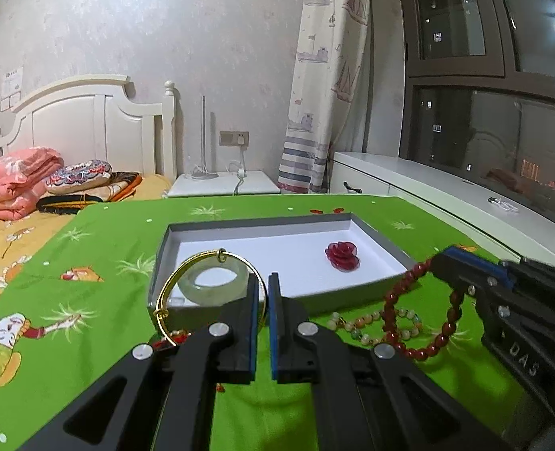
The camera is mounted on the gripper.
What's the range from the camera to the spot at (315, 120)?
112.8 centimetres
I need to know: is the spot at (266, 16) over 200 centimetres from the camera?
No
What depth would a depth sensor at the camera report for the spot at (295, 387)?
15.8 centimetres
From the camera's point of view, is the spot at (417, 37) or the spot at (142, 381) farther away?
The spot at (417, 37)
